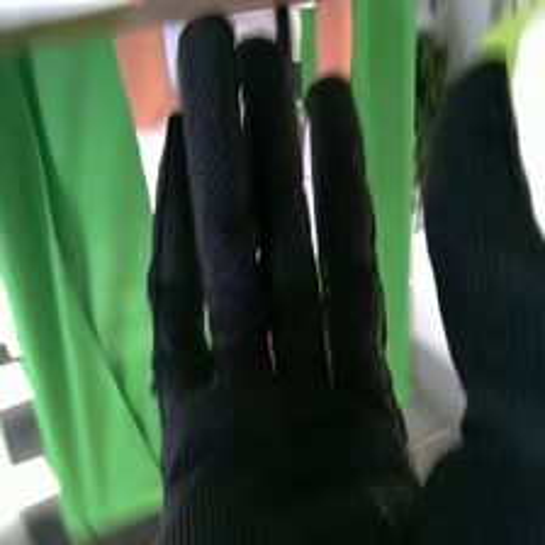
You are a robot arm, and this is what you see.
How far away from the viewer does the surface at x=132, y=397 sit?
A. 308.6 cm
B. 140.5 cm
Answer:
B
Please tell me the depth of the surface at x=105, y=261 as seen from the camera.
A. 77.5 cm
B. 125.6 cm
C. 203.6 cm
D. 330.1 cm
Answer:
B
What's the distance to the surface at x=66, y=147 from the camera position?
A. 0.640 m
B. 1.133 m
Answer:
B
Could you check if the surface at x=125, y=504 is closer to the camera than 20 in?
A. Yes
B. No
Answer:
B
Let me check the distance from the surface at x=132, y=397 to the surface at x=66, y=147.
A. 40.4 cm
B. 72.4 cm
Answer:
B
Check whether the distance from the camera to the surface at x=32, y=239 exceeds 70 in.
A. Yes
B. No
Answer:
B
